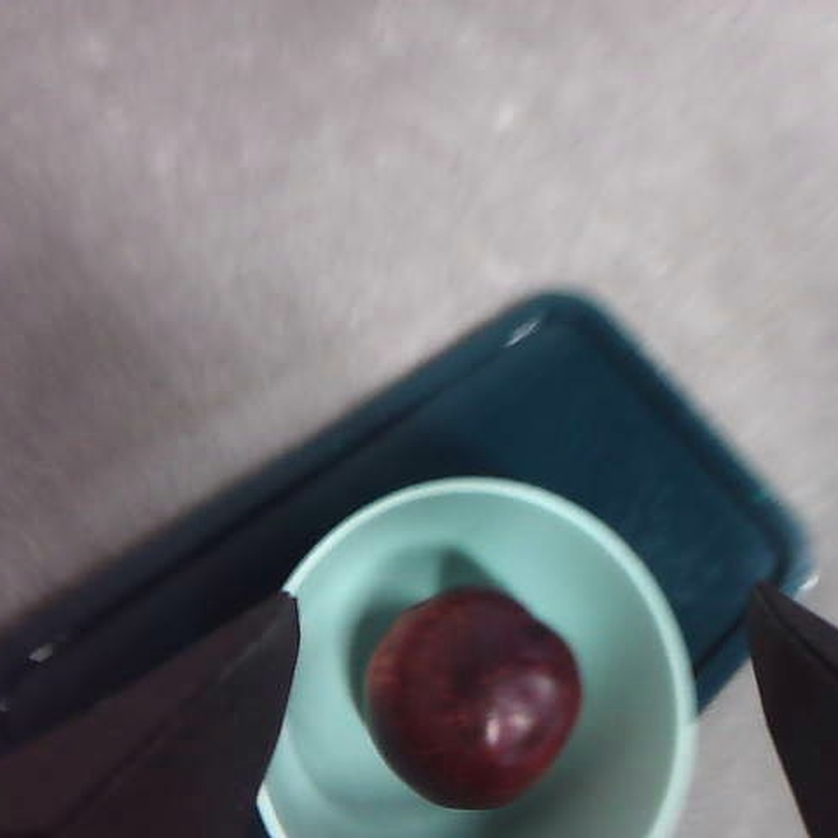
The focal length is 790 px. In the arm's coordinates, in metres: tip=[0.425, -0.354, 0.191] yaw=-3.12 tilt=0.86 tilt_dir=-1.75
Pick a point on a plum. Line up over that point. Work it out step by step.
Plum: pixel (473, 695)
Where the gripper would land: (443, 707)
Gap right in the picture ≈ 0.008 m
Gap up in the picture ≈ 0.003 m
Picture right, in the arm's axes = (cos(yaw), sin(yaw)) = (cos(-3.12), sin(-3.12)) = (-1.000, -0.022)
Picture up, in the arm's axes = (-sin(yaw), cos(yaw)) = (0.022, -1.000)
Move = gap right × picture right + gap up × picture up = 0.008 × (-1.000, -0.022) + 0.003 × (0.022, -1.000) = (-0.008, -0.003) m
Goal = tip + move = (0.425, -0.354) + (-0.008, -0.003) = (0.417, -0.357) m
Length of the move = √((-0.008)² + (-0.003)²) = 0.009 m
Lined up before moving (within 0.02 m)? 0.009 < 0.02, so yes
